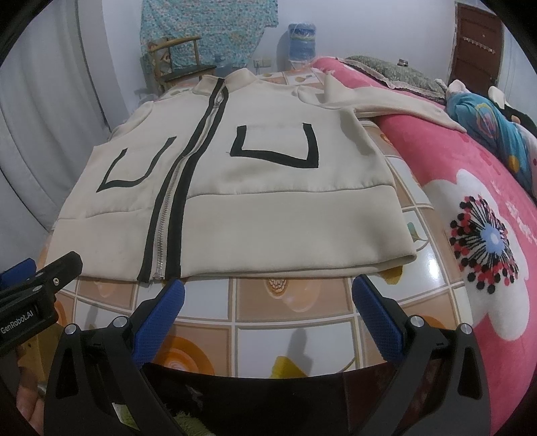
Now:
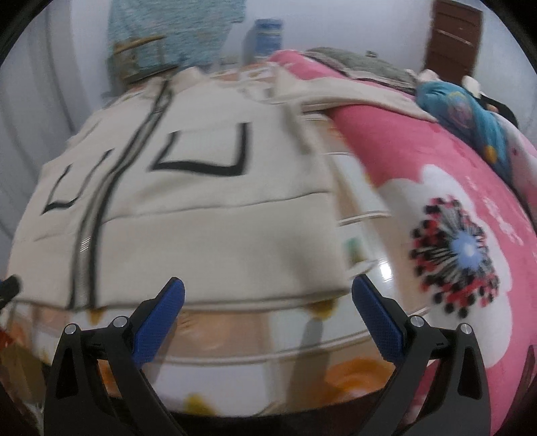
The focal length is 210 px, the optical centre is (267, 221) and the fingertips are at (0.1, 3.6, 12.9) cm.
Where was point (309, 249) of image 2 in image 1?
[382, 228]
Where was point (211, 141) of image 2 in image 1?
[278, 137]
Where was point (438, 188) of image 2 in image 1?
[469, 189]
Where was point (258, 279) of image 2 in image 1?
[341, 251]
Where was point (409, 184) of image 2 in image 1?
[447, 184]
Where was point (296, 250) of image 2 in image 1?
[371, 229]
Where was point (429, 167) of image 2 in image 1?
[461, 171]
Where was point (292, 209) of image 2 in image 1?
[364, 196]
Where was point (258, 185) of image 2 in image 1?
[331, 176]
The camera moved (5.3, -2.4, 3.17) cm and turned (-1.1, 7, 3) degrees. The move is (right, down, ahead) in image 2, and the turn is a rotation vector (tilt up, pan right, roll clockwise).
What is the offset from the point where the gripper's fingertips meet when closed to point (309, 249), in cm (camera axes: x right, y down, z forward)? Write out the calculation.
Same point in image 1: (382, 228)
Lens distortion: too large to triangulate
Estimated depth ≈ 15.7 cm
Right of the camera ≈ 3.3 cm
Down from the camera ≈ 2.1 cm
From the fingertips = (right, down, depth) - fingertips = (3.3, 2.1, 15.7) - (0.1, 3.6, 12.9) = (3.2, -1.5, 2.8) cm
Would the fingertips close on that exact spot? no
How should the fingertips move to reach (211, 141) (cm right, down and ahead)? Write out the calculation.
Same point in image 1: (278, 137)
Lens distortion: too large to triangulate
Estimated depth ≈ 25.8 cm
Right of the camera ≈ -7.4 cm
Down from the camera ≈ -10.6 cm
From the fingertips = (right, down, depth) - fingertips = (-7.4, -10.6, 25.8) - (0.1, 3.6, 12.9) = (-7.5, -14.2, 12.9) cm
Would the fingertips close on that exact spot? no
